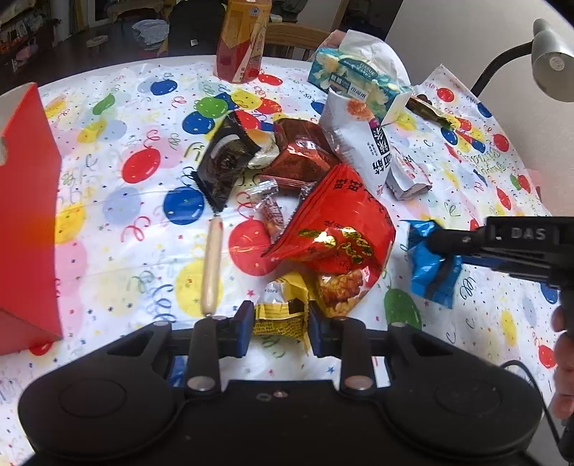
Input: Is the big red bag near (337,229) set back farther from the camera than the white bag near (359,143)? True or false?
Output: false
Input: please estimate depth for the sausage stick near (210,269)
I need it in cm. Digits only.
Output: 19.3
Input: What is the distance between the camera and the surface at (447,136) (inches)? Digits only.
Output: 17.3
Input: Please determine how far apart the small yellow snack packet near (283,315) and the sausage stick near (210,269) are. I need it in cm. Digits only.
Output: 7.5
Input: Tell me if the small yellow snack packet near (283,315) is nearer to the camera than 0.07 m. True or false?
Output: false
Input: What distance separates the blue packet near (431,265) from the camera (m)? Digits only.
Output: 0.179
